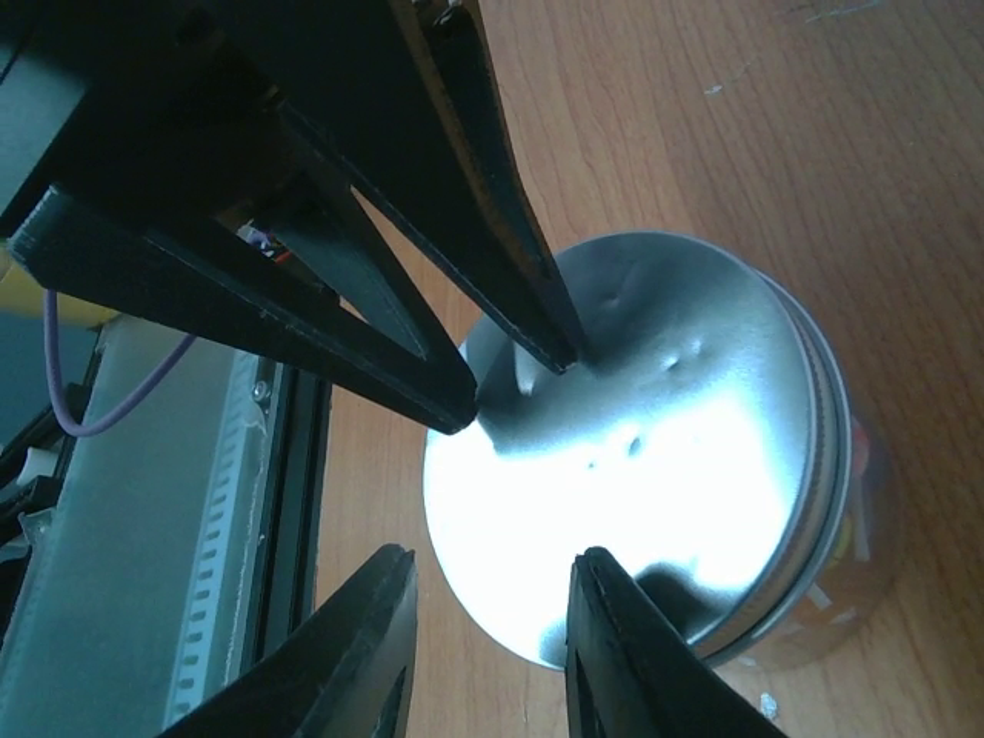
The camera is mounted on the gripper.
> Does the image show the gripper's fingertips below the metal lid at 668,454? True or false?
true
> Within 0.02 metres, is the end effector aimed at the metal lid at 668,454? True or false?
false
